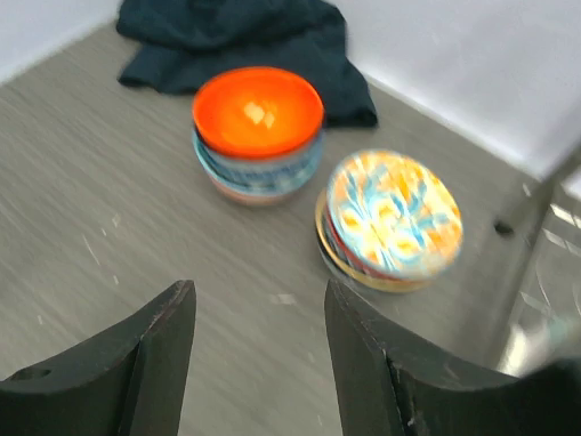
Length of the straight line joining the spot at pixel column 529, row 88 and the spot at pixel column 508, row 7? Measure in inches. 3.7 inches
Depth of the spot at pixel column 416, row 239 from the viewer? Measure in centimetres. 42.3 centimetres
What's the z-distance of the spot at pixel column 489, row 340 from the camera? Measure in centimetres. 43.8 centimetres
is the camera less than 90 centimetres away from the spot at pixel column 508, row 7 Yes
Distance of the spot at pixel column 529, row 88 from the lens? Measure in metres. 0.531 metres
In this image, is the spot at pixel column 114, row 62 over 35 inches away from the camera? No
